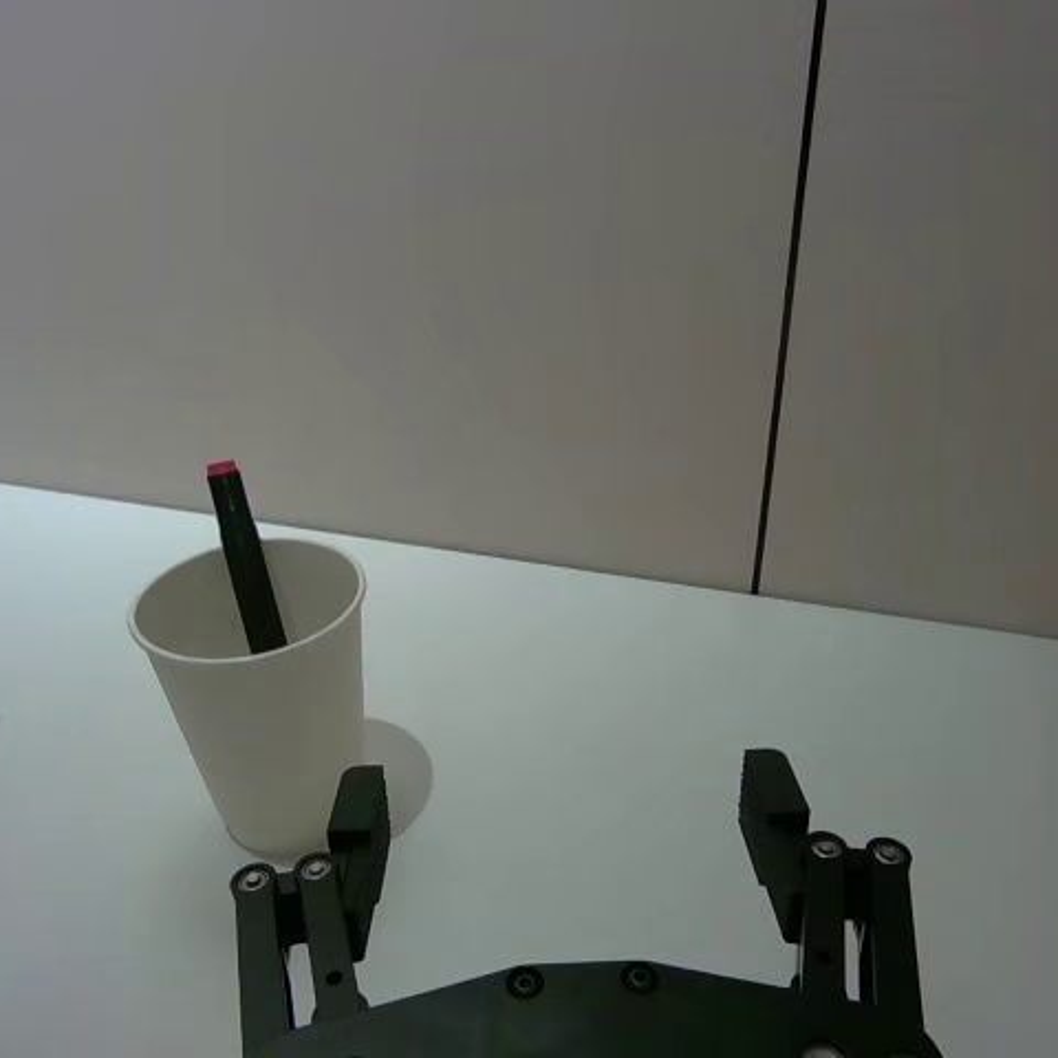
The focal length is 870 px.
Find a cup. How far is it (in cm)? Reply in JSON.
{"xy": [258, 706], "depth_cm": 31.2}
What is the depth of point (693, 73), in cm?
40.3
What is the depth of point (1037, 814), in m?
0.379
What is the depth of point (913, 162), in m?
0.391
